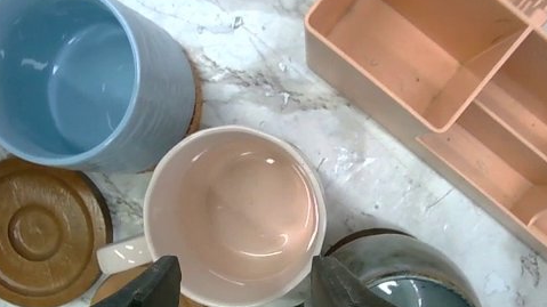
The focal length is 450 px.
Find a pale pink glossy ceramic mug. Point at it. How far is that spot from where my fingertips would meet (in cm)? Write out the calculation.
Where the fingertips would meet: pixel (245, 263), depth ≈ 14.9 cm
Pale pink glossy ceramic mug: pixel (234, 200), depth ≈ 30.1 cm
Forward = object depth - fingertip depth = 30.1 - 14.9 = 15.2 cm
Right of the fingertips ≈ -1.4 cm
Down from the fingertips ≈ -2.4 cm
Straight-line distance = √(forward² + right² + down²) = √(15.2² + (-1.4)² + (-2.4)²) = 15.5 cm
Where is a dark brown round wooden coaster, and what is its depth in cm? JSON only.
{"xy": [33, 223], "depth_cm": 31.6}
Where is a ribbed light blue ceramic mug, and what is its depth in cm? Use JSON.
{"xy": [77, 81], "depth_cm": 29.4}
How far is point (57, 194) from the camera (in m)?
0.31
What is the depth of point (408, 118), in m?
0.22
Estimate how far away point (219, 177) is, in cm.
30.0
